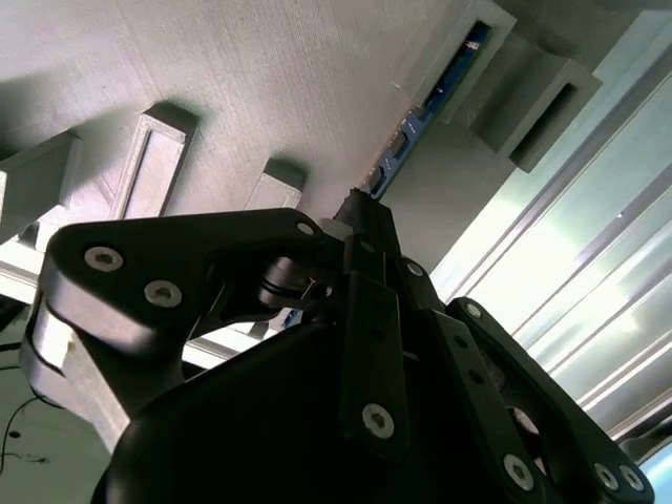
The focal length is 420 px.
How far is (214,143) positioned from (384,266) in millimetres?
86

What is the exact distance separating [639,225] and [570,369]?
0.310ft

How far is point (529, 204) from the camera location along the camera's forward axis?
0.18 m

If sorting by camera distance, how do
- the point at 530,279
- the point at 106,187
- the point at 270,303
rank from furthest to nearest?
the point at 530,279
the point at 106,187
the point at 270,303

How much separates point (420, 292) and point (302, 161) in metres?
0.08

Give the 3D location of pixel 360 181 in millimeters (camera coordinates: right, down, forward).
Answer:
(11, -28, 172)

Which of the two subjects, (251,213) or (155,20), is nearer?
(251,213)

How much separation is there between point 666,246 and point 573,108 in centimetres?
11.1

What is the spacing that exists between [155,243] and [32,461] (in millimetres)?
1922

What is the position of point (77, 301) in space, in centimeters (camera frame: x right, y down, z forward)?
(-4.4, 0.9, 7.0)

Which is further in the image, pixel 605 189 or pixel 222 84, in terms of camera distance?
pixel 605 189

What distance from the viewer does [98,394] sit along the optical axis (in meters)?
0.07

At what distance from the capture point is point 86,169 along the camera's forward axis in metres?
0.17

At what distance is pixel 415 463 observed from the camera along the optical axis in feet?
0.23

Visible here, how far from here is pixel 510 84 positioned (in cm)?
15.0

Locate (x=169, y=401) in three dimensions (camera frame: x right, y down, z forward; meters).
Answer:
(-0.025, 0.023, 0.062)

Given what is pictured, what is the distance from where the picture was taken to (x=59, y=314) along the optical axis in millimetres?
73

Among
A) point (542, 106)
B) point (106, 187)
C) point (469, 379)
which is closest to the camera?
point (469, 379)

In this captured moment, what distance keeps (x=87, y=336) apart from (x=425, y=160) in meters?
0.13

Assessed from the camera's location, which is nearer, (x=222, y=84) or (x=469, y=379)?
(x=469, y=379)

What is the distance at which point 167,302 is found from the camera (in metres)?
0.07

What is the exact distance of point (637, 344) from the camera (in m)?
0.23

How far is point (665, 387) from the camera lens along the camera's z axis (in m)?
0.25
